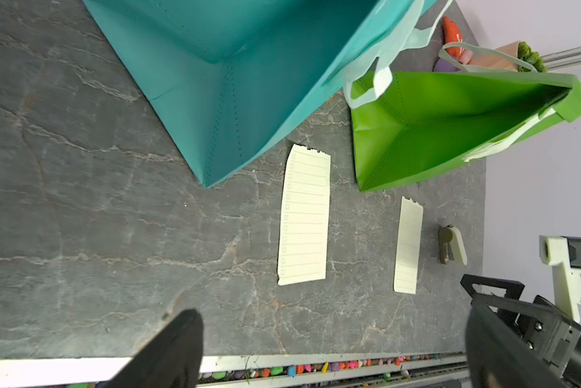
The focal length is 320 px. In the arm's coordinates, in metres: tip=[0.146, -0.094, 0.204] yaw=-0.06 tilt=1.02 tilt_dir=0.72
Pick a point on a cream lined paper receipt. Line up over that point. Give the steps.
Cream lined paper receipt: at (302, 226)
Where the gripper would land: (115, 259)
Gap right in the picture: about 0.174 m
Gap up in the picture: about 0.013 m
Picture right, in the arm's axes = (cos(yaw), sin(yaw)) = (cos(-0.06), sin(-0.06)) = (0.998, -0.060)
Picture up, in the arm's axes = (-sin(yaw), cos(yaw)) = (0.060, 0.998)
Move = gap right * picture right + gap up * picture up = 0.174 * (0.998, -0.060) + 0.013 * (0.060, 0.998) = (0.174, 0.003) m
Target = tip + move = (0.146, -0.094) + (0.174, 0.003) = (0.320, -0.091) m
Length of the move = sqrt(0.174^2 + 0.003^2) = 0.174 m
Lined up before moving (within 0.02 m)? 0.174 >= 0.02, so no
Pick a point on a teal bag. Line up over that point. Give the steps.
Teal bag: at (236, 14)
Where the gripper would land: (115, 259)
Gap right in the picture: about 0.027 m
Gap up in the picture: about 0.147 m
Picture right, in the arm's axes = (cos(yaw), sin(yaw)) = (cos(-0.06), sin(-0.06)) = (0.998, -0.060)
Picture up, in the arm's axes = (-sin(yaw), cos(yaw)) = (0.060, 0.998)
Move = gap right * picture right + gap up * picture up = 0.027 * (0.998, -0.060) + 0.147 * (0.060, 0.998) = (0.036, 0.145) m
Target = tip + move = (0.146, -0.094) + (0.036, 0.145) = (0.182, 0.051) m
Length of the move = sqrt(0.036^2 + 0.145^2) = 0.149 m
Lined up before moving (within 0.02 m)? 0.149 >= 0.02, so no
